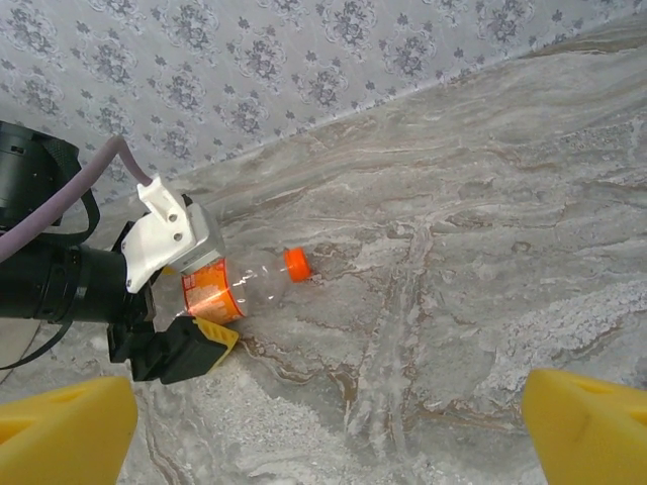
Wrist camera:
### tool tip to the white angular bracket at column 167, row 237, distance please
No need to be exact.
The fingertips are 0.23m from the white angular bracket at column 167, row 237.

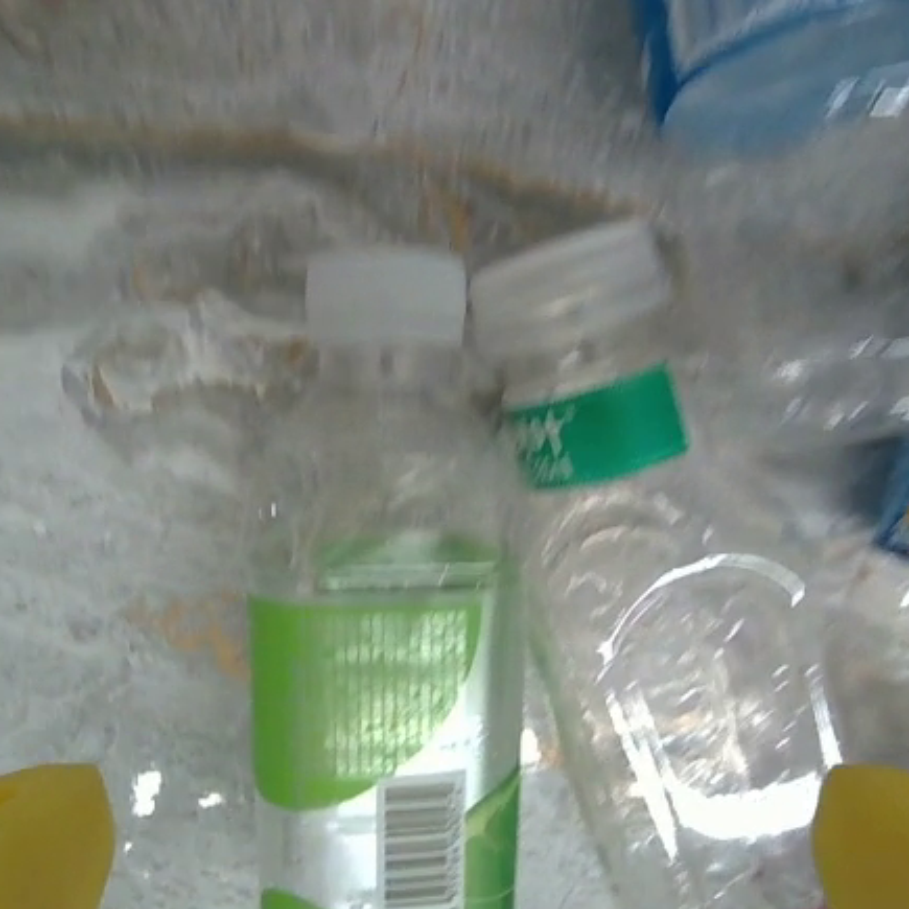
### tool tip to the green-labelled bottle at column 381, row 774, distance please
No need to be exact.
The fingertips are 0.06m from the green-labelled bottle at column 381, row 774.

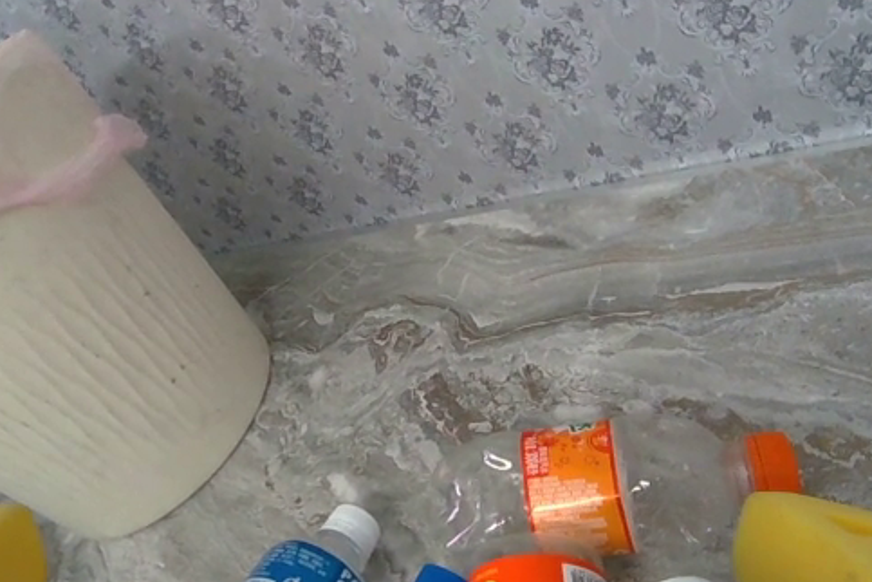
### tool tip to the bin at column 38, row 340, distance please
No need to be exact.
The fingertips are 0.38m from the bin at column 38, row 340.

